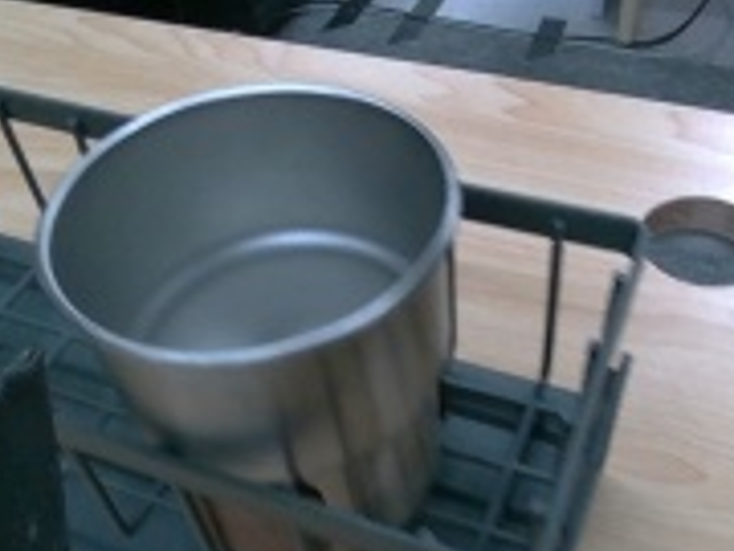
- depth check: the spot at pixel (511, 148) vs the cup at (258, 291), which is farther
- The spot at pixel (511, 148).
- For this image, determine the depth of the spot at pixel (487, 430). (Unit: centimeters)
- 23.5 cm.
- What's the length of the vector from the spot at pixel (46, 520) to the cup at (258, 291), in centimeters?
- 12.6 cm.
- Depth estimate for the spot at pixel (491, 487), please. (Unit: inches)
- 8.6 in.
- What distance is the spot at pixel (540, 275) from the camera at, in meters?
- 0.328 m.
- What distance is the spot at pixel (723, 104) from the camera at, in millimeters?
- 1503 mm.
